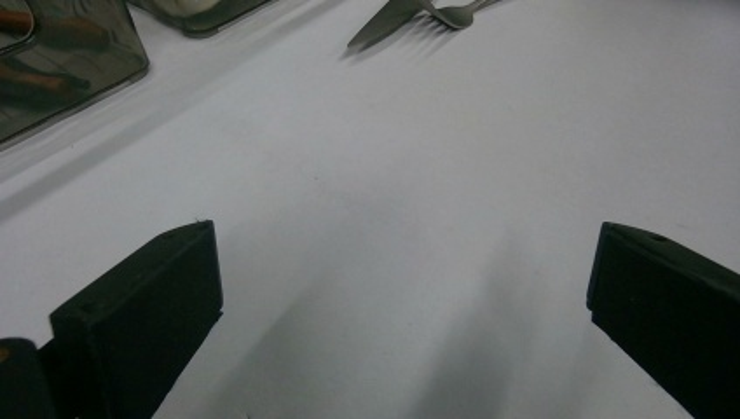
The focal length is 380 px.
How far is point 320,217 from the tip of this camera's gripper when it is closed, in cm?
3.8

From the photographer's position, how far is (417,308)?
12.1 centimetres

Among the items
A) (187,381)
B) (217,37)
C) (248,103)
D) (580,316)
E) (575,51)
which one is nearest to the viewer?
(187,381)

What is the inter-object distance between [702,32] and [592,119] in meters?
0.151

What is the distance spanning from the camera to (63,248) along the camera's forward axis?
0.399 feet

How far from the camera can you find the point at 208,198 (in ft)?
0.453

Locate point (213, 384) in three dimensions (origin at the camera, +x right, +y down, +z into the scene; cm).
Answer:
(-4.2, 4.8, 10.2)

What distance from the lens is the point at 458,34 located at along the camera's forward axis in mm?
222

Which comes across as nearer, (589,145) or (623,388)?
(623,388)

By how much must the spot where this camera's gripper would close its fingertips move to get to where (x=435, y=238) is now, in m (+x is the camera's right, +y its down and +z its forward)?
(0.014, 0.004, 0.024)

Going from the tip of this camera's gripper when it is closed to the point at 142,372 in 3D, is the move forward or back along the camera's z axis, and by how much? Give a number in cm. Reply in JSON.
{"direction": "back", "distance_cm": 5.1}

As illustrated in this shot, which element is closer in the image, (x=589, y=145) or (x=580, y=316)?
(x=580, y=316)

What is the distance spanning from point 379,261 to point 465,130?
0.262 ft

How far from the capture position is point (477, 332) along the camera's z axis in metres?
0.118

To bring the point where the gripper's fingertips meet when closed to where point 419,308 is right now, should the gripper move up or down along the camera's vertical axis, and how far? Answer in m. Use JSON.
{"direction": "down", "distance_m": 0.025}

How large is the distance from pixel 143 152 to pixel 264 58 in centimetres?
7.8

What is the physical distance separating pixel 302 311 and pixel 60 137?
12.3 centimetres

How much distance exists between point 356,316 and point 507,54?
0.573ft

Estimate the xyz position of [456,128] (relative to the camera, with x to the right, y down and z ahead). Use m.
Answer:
(0.040, -0.037, 0.173)

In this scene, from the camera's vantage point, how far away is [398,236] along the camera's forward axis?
13.6 cm

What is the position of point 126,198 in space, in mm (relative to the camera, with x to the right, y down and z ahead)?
(-87, -4, 135)

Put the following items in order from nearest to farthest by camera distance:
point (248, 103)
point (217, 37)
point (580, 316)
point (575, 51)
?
point (580, 316), point (248, 103), point (217, 37), point (575, 51)

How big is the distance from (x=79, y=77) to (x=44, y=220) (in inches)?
2.49

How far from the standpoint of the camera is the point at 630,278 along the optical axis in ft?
0.241

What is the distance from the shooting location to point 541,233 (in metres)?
0.143

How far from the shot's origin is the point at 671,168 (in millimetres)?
171

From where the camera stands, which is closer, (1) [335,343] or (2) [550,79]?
(1) [335,343]
